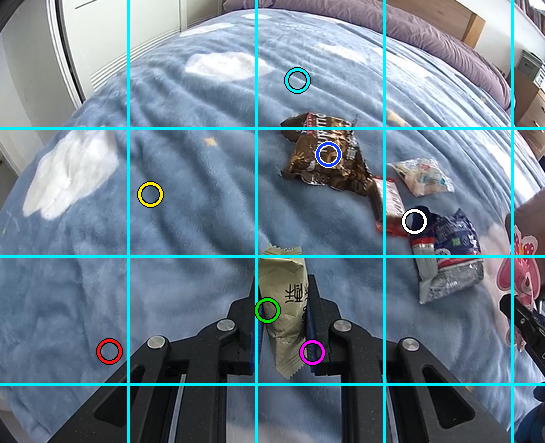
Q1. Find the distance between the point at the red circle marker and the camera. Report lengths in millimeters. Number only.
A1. 110

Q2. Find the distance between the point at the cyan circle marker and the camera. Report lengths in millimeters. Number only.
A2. 266

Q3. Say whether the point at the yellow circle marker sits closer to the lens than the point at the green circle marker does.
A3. no

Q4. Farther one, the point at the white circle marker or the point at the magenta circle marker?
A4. point at the white circle marker

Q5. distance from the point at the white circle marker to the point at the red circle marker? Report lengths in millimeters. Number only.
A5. 253

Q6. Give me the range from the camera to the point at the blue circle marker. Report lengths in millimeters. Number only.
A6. 164

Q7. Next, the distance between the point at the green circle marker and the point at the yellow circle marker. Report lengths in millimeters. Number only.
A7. 141

